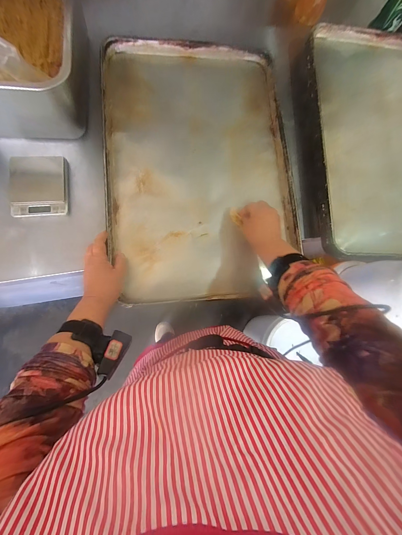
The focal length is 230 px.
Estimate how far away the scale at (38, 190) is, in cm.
47.2
